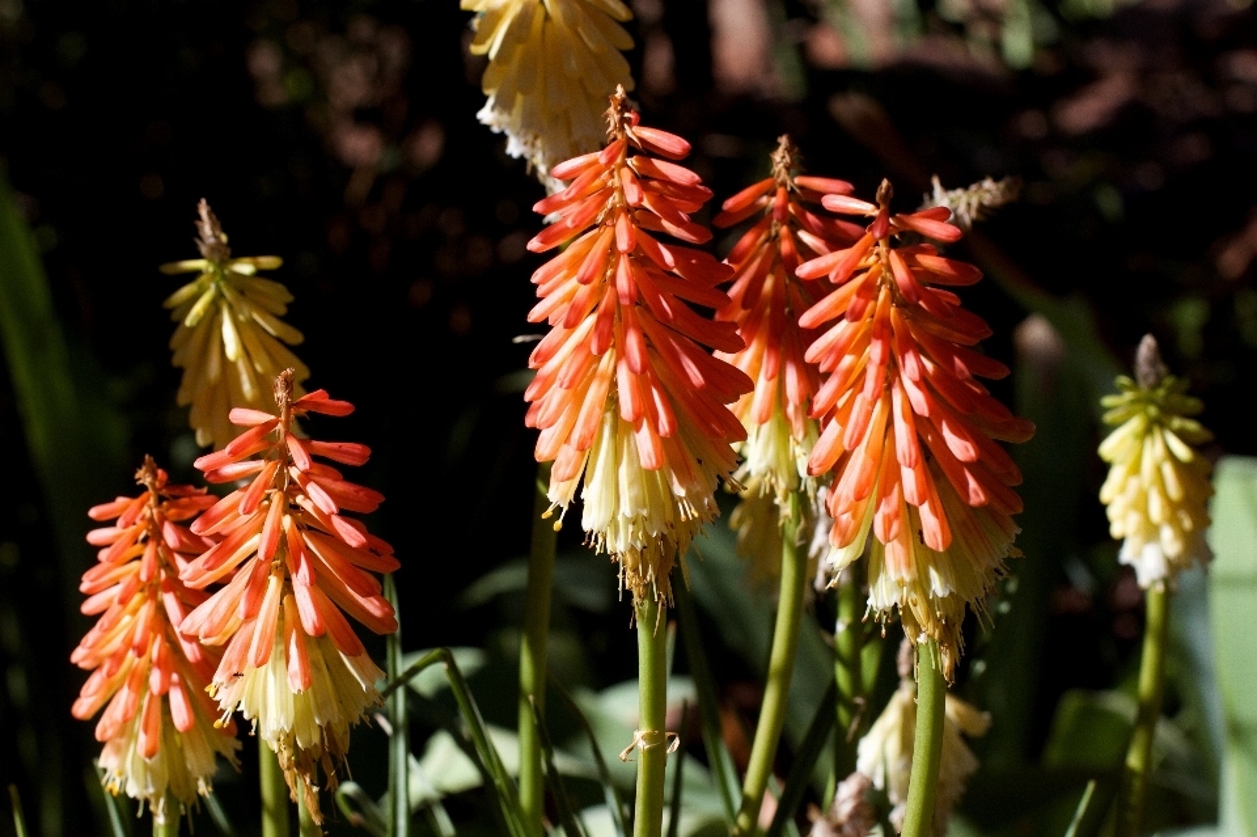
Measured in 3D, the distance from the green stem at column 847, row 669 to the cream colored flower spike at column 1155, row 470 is 5.0 inches.
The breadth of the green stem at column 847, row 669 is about 0.3 inches.
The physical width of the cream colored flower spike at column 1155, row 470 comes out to 1.4 inches.
